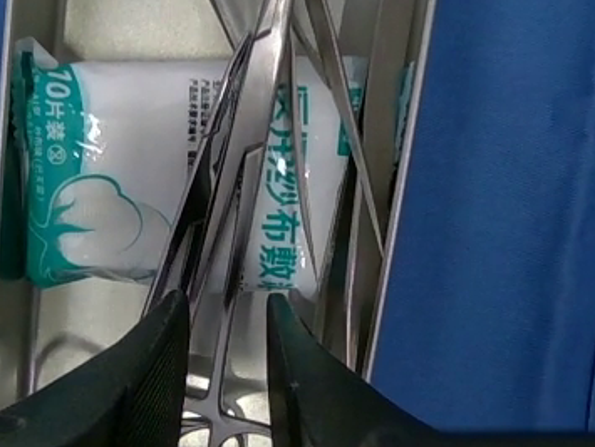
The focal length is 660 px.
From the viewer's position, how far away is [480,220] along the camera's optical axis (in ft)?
0.553

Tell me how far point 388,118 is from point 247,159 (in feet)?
0.112

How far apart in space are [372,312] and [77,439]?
4.05 inches

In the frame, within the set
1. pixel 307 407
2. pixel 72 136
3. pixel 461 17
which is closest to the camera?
pixel 307 407

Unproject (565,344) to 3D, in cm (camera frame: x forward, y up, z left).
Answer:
(17.3, -3.1, -6.9)

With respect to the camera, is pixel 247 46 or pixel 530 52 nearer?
pixel 247 46

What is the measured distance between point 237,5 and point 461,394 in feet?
0.377

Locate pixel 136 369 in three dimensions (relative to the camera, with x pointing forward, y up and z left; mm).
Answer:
(96, -22, 24)

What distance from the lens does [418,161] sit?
166 millimetres

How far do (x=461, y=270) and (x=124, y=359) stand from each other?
0.099m

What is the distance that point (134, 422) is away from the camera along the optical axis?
8.9 cm

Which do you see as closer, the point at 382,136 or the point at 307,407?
the point at 307,407

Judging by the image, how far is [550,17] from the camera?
16.2 centimetres

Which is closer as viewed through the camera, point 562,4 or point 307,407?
point 307,407

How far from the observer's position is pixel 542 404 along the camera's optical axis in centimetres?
17.6

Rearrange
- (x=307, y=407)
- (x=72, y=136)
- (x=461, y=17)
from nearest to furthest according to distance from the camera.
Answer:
(x=307, y=407) < (x=72, y=136) < (x=461, y=17)

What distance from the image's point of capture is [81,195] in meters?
0.140

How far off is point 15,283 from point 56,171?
0.037m

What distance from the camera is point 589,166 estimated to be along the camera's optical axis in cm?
16.7

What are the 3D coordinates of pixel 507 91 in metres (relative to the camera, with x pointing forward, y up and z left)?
(0.164, 0.032, -0.051)

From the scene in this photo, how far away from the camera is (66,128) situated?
13.9 centimetres

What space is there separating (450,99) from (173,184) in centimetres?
7.2

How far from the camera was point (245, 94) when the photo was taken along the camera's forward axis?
0.138 metres
